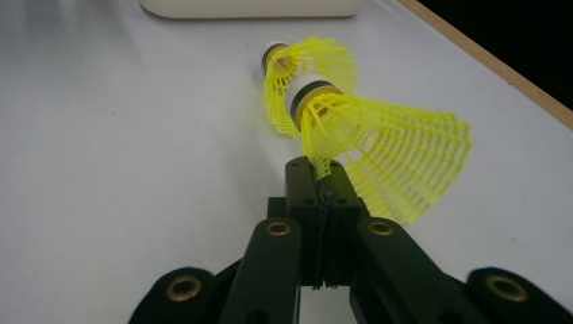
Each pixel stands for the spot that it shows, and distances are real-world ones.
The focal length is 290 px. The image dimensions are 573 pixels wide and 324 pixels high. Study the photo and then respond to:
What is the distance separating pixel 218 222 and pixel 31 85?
14.8 cm

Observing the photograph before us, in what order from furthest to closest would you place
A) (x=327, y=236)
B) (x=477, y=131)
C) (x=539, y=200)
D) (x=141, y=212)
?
(x=477, y=131)
(x=539, y=200)
(x=141, y=212)
(x=327, y=236)

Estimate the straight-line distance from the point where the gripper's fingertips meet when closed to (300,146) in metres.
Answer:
0.09

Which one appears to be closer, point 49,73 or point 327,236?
point 327,236

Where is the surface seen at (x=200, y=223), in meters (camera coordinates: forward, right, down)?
(0.151, -0.044, 0.032)

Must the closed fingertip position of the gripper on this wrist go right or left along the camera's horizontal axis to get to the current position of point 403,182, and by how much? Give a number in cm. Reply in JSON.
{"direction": "right", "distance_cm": 4.2}

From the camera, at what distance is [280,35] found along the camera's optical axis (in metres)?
0.28

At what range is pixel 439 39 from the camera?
351mm

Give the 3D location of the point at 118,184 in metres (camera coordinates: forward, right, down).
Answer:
(0.154, -0.088, 0.012)

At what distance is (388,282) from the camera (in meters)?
0.06

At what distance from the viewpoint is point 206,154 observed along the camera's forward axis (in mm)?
178

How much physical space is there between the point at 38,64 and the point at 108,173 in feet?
0.35

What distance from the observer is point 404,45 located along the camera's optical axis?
0.32m

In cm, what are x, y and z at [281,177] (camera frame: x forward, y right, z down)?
(17.9, -0.3, 1.0)

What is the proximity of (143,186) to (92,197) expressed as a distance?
0.078 feet

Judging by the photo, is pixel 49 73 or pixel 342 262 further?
pixel 49 73

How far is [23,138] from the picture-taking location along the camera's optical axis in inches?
6.23

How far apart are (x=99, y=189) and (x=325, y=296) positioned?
0.413 ft

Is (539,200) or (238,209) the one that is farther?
(539,200)

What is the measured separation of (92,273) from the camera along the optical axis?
0.13 metres

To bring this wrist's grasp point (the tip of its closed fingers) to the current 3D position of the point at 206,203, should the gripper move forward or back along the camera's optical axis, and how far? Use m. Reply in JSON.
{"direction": "forward", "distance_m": 0.046}

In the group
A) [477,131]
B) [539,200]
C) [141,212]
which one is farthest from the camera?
[477,131]

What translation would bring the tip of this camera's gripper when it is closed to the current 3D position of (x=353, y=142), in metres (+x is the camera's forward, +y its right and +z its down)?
(0.009, 0.019, -0.015)

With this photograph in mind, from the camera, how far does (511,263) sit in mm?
175

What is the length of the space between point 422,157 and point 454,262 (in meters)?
0.09

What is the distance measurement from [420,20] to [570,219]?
280mm

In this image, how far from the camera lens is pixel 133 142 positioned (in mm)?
172
